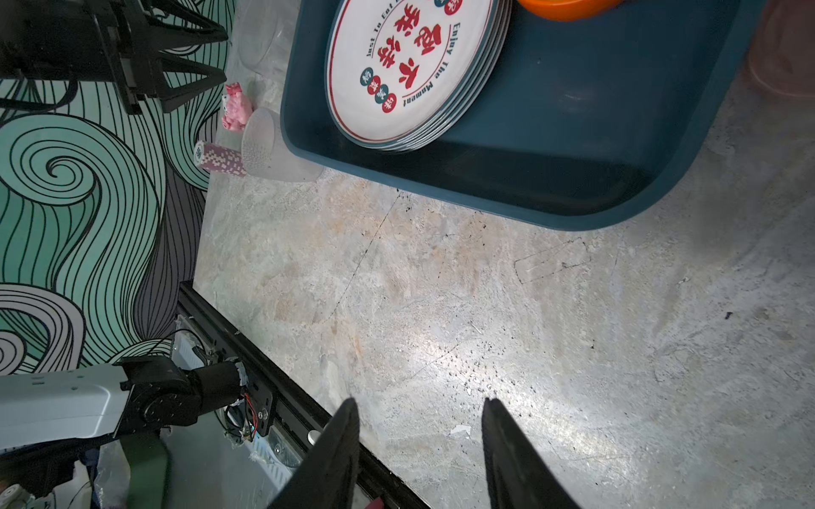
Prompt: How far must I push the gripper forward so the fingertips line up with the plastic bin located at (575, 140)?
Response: Roughly 165 mm.

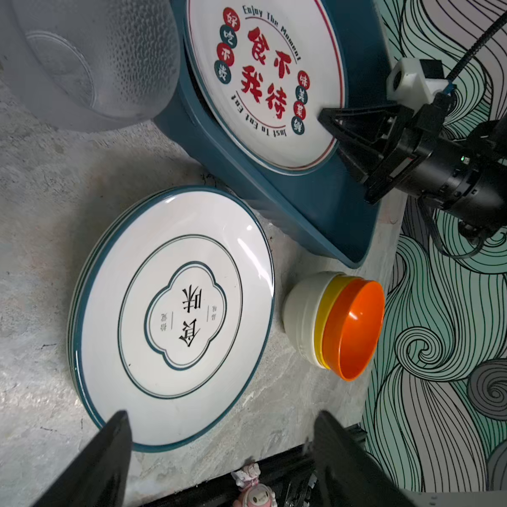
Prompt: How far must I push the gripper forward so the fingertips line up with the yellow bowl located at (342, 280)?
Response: Roughly 223 mm.

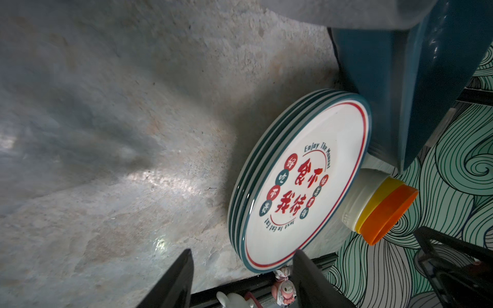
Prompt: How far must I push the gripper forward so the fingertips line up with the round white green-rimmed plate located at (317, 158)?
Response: Roughly 112 mm.

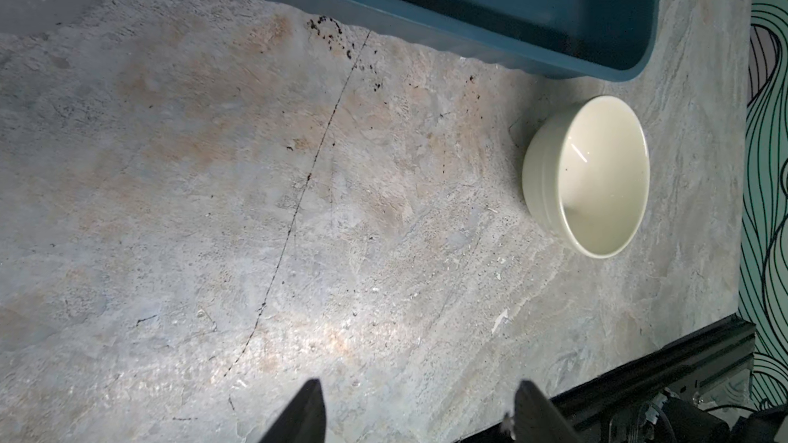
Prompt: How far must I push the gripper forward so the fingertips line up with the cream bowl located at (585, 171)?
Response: Roughly 241 mm.

